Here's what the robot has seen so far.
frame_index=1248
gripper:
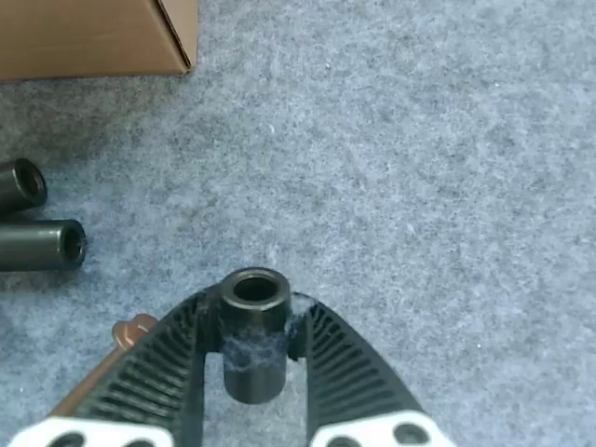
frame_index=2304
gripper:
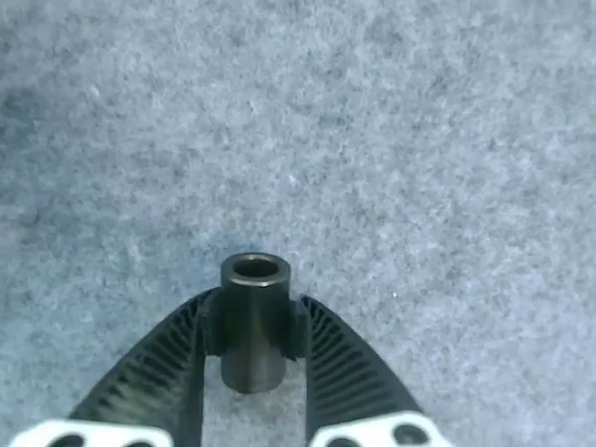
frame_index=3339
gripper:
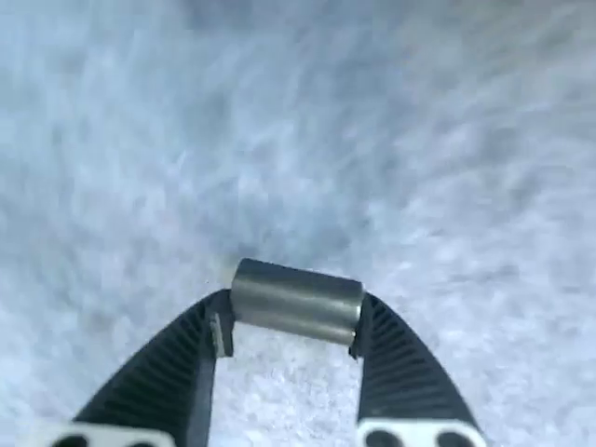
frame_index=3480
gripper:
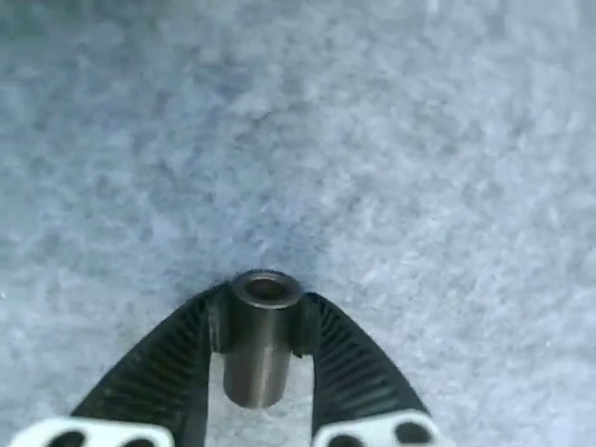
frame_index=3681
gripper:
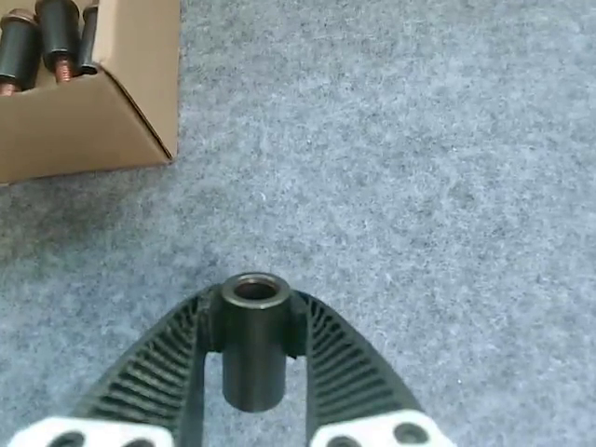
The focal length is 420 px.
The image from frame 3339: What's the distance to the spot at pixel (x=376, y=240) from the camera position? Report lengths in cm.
Around 12.8 centimeters
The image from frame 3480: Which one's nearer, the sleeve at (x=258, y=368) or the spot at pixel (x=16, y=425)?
The sleeve at (x=258, y=368)
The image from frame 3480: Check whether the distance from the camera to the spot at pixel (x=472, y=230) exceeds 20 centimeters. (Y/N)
N
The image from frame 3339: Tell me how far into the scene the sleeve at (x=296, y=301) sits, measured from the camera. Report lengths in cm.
Around 11.4 centimeters
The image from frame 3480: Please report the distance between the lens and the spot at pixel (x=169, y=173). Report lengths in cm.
Around 11.4 centimeters
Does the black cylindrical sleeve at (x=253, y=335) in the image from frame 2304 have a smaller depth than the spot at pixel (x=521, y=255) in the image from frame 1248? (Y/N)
Y
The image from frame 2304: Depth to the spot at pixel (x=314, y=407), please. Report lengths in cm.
Around 8.4 centimeters
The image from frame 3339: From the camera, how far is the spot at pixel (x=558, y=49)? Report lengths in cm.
Around 10.3 centimeters
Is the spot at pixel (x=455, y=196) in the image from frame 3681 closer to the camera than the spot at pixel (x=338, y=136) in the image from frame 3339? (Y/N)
N
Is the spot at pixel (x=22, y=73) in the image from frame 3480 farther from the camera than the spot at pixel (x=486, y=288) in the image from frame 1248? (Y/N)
N
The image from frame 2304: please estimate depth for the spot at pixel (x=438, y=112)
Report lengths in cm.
Around 12.2 centimeters
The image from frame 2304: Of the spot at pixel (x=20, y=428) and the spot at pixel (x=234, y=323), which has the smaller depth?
The spot at pixel (x=234, y=323)
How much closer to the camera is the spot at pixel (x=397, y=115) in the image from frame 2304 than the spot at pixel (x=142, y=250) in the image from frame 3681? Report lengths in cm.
6.3 centimeters
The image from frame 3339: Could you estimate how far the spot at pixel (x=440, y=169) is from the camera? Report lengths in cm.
Around 11.7 centimeters
